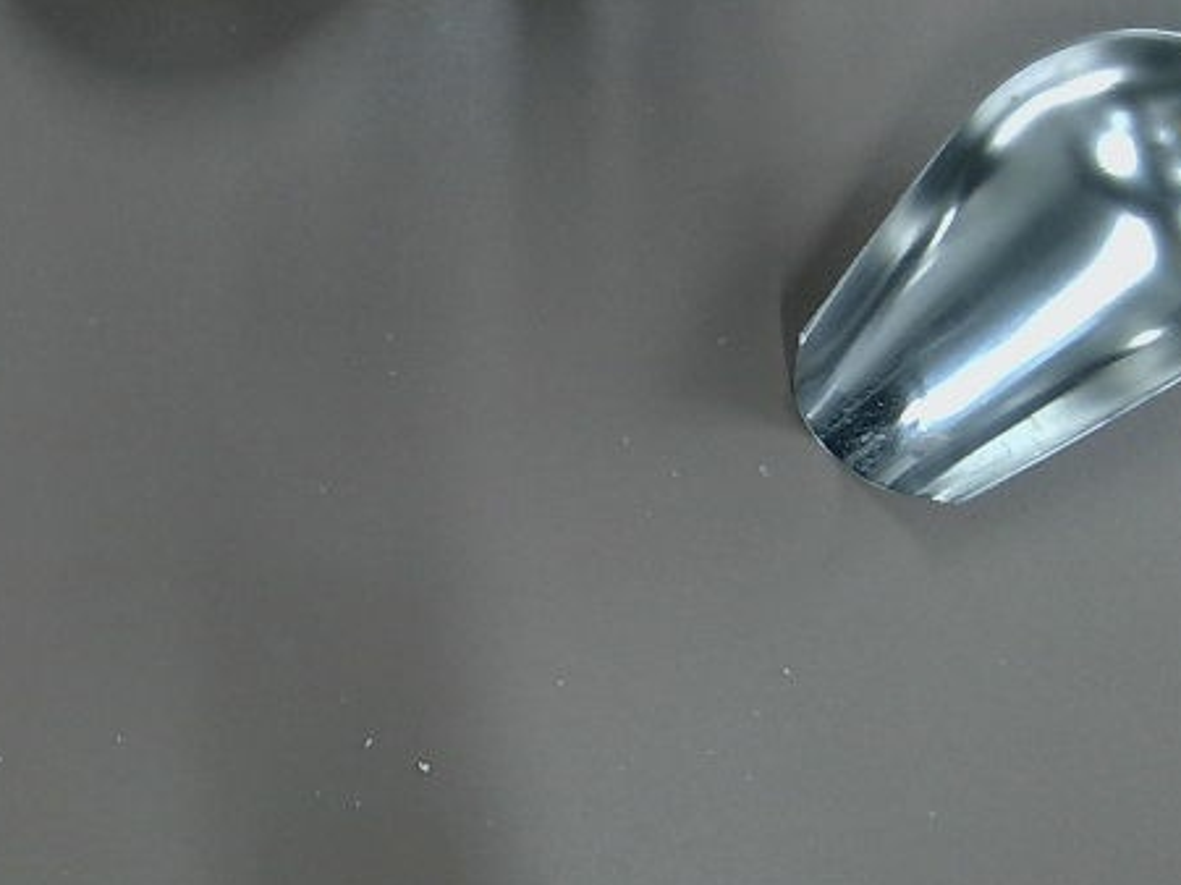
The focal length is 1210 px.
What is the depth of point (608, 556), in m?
0.389
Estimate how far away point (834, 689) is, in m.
0.381
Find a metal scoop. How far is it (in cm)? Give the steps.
Pixel: (1030, 270)
Edge pixels: (965, 122), (1141, 404)
Span in the image = √((1141 - 965)² + (404 - 122)²) = 332 px
True span ≈ 9.7 cm
Distance from the camera = focal length · true span / span in the image = 1210 · 9.7 / 332 = 35.4 cm
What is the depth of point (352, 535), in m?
0.397
